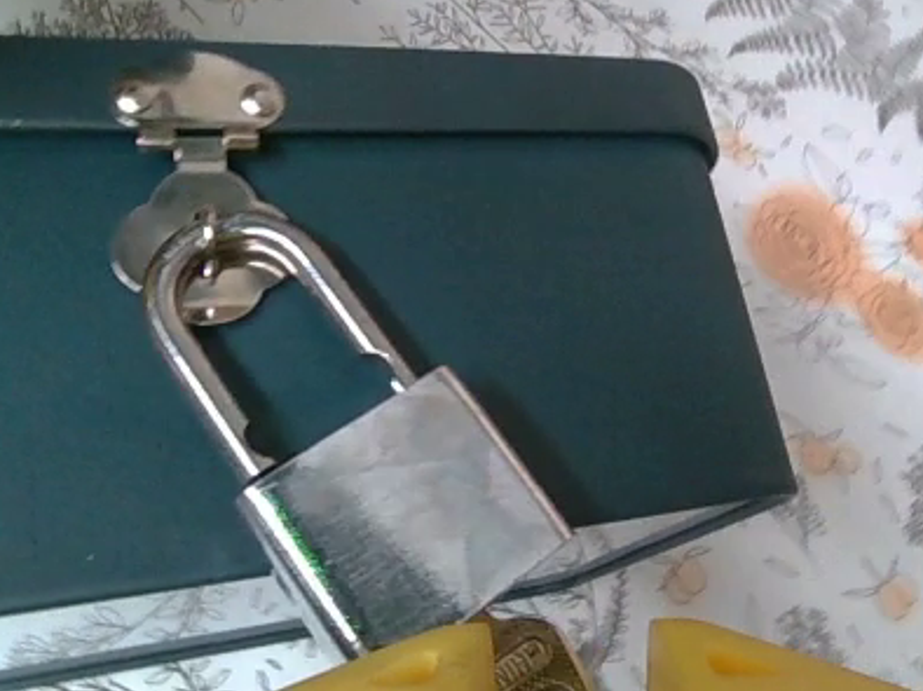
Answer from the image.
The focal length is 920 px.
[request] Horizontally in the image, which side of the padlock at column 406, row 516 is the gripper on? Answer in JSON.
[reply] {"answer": "right"}
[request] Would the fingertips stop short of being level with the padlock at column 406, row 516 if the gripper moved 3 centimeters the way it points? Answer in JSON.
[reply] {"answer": false}
